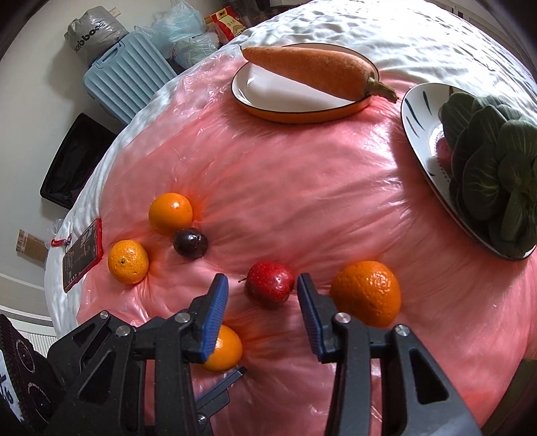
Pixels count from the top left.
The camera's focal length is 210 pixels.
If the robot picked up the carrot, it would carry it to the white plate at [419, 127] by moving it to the right in the frame.
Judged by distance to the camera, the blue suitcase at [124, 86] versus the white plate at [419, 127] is farther.
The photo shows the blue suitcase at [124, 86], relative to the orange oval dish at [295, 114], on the left.
